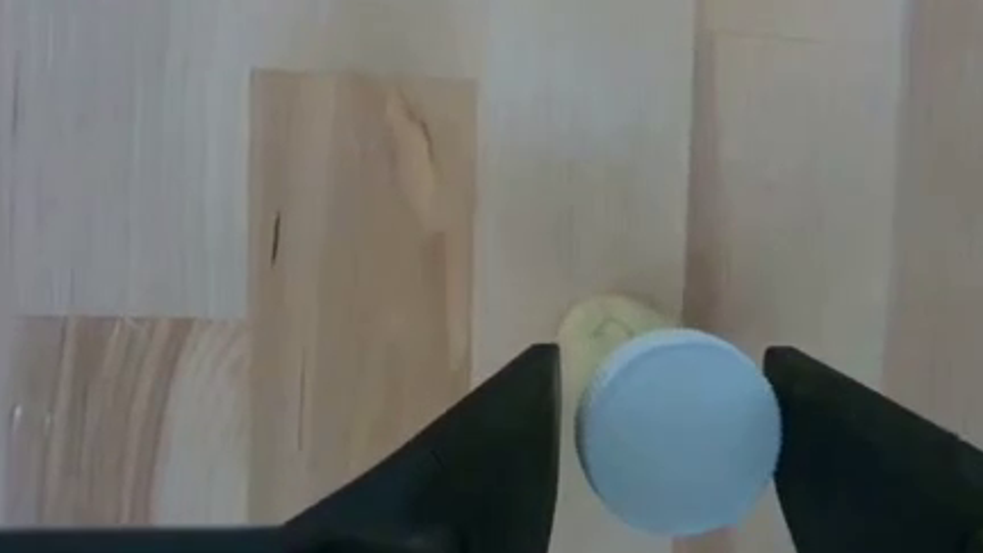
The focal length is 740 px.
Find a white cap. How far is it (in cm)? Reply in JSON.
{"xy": [679, 403], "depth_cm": 8.8}
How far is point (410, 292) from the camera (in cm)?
14.4
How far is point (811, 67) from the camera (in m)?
0.153
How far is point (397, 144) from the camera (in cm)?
14.2
